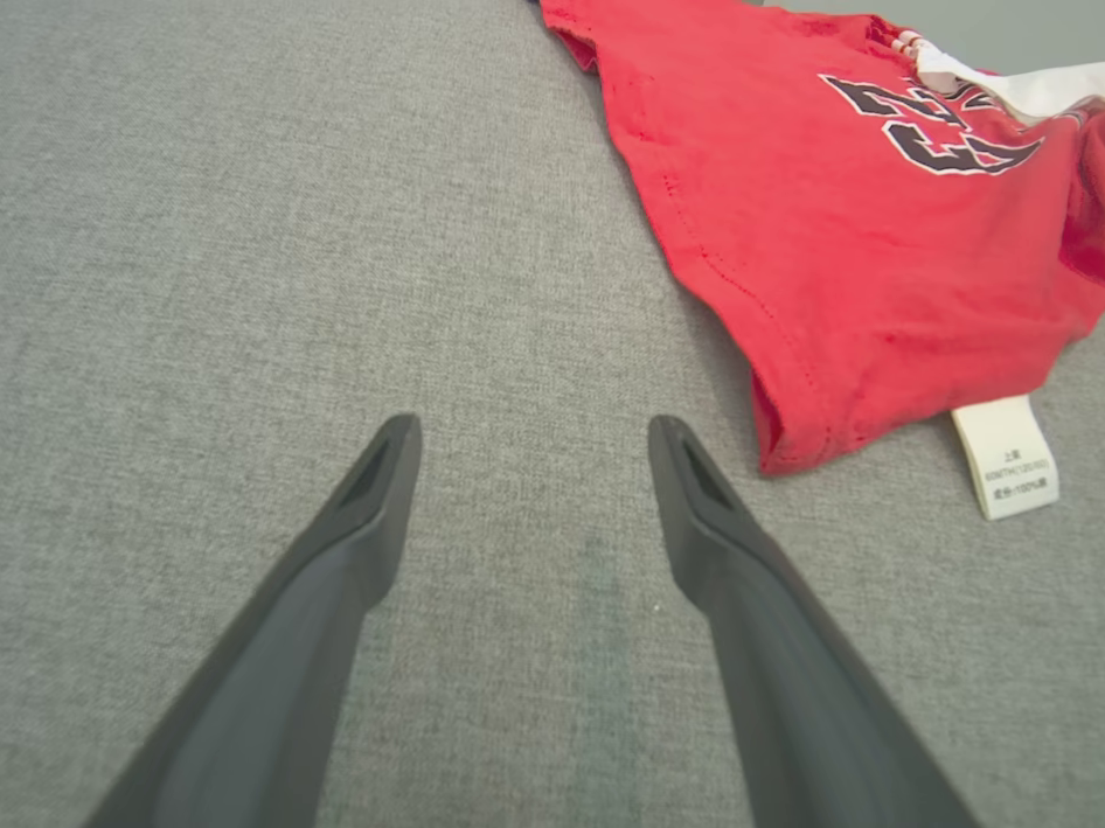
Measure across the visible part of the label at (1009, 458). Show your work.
True span ≈ 3.1 cm
Endpoints: (991, 401), (1026, 512)
Span in the image = √((1026 − 991)² + (512 − 401)²) = 116 px
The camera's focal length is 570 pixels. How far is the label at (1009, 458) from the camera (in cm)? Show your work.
Depth = focal length × true span ÷ span in the image = 570 × 3.1 ÷ 116 = 15.2 cm
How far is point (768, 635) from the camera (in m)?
0.07
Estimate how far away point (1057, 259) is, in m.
0.19
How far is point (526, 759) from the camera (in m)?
0.11
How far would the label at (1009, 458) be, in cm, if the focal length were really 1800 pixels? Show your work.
Depth = focal length × true span ÷ span in the image = 1800 × 3.1 ÷ 116 = 48.1 cm
